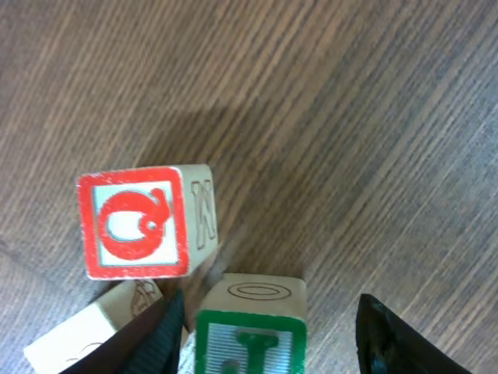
Prompt: If this photo were turned upside down, which would then appear lower in it: the pale block at (253, 313) or the red-letter block at (146, 207)?
Response: the red-letter block

Prompt: From the camera's spot, on which side of the red-letter block at (146, 207) should I tell someone to look for the pale block at (253, 313), left or right?
Response: right

Prompt: Could the gripper sweep through the whole left half of the photo and hit the red-letter block at (146, 207)?
Response: yes

